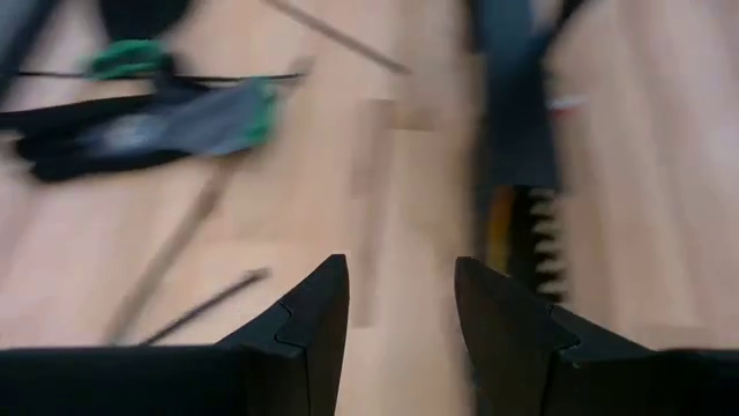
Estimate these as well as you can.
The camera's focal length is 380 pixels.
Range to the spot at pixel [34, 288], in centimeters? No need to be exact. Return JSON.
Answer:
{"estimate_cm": 28}
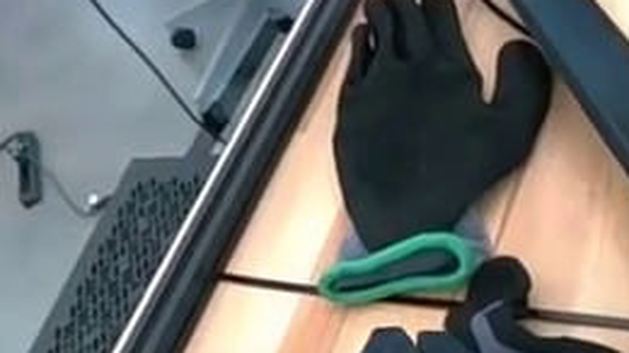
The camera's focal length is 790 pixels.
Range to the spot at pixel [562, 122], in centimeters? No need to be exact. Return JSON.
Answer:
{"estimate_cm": 40}
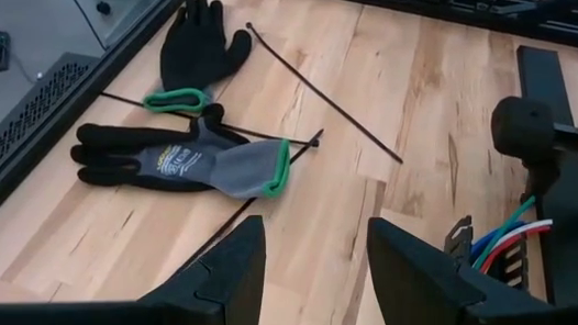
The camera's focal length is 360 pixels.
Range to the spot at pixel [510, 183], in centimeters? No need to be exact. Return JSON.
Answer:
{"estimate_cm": 38}
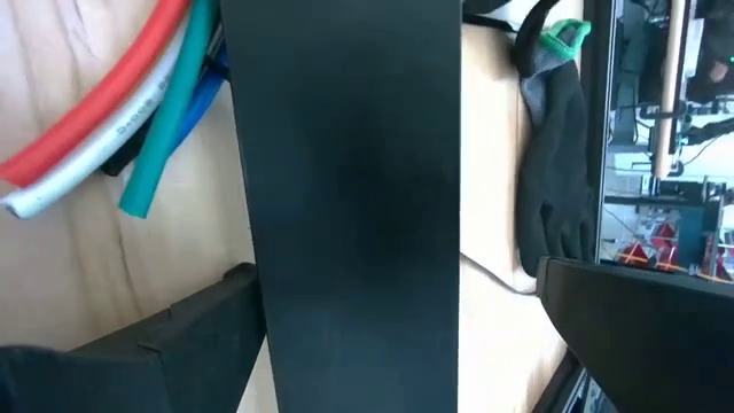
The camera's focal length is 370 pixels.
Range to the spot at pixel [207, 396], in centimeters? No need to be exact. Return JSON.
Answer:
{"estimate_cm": 7}
